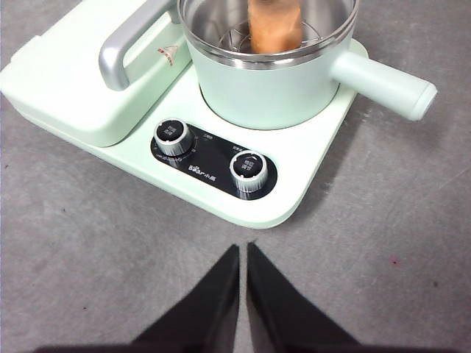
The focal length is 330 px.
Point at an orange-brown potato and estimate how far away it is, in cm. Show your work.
Pixel: (274, 25)
Opposite edges: (249, 26), (302, 26)
Size in pixels = 302 - 249 = 53 px
Actual size ~ 4.8 cm
Distance = focal length * actual size / size in pixels = 330 * 4.8 / 53 = 29.9 cm
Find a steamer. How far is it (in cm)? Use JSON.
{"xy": [265, 91], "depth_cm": 28.6}
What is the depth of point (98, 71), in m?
0.350
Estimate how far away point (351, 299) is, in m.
0.300
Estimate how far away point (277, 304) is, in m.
0.080
